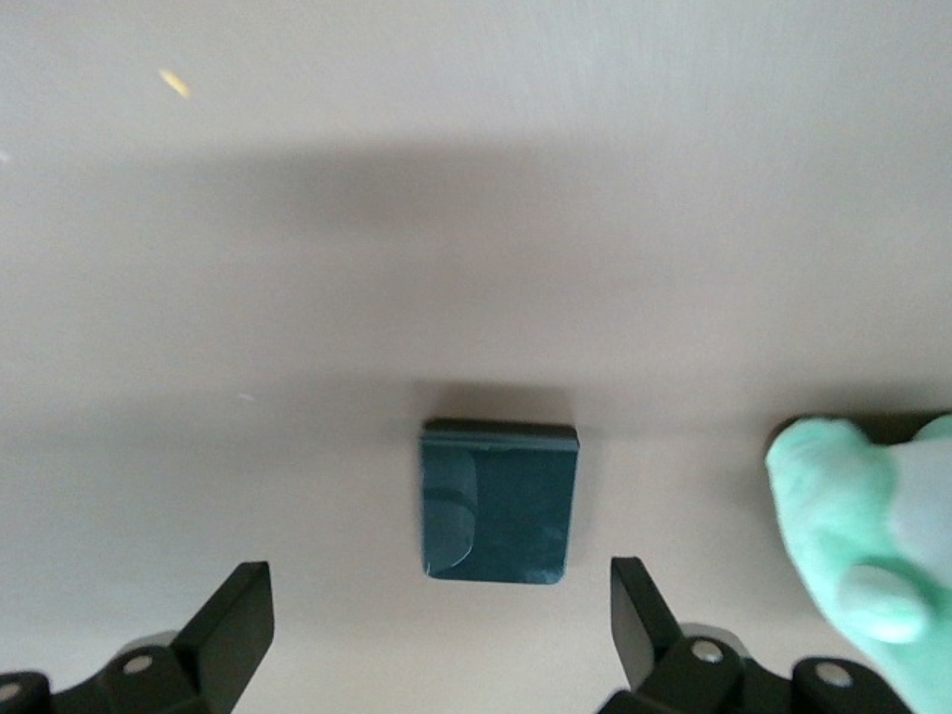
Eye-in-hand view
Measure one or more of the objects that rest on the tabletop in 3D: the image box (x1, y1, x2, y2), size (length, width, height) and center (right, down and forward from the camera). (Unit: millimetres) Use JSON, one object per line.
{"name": "dark teal box", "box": [419, 419, 579, 585], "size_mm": [78, 65, 17], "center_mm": [10, 66, 263]}

